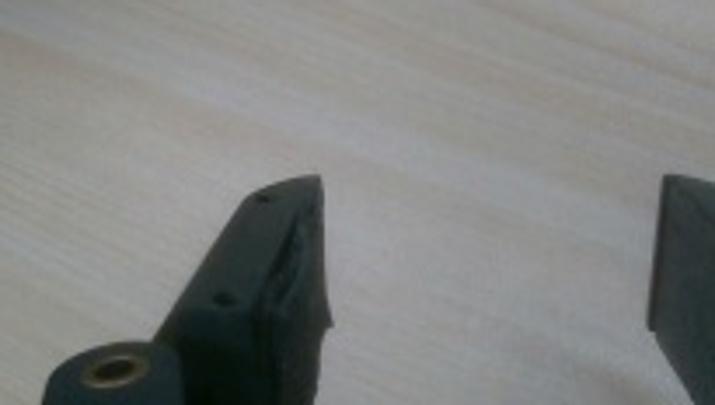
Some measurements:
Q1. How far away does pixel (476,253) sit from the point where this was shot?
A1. Estimated at 0.150 meters.

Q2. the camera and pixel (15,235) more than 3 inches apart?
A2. yes

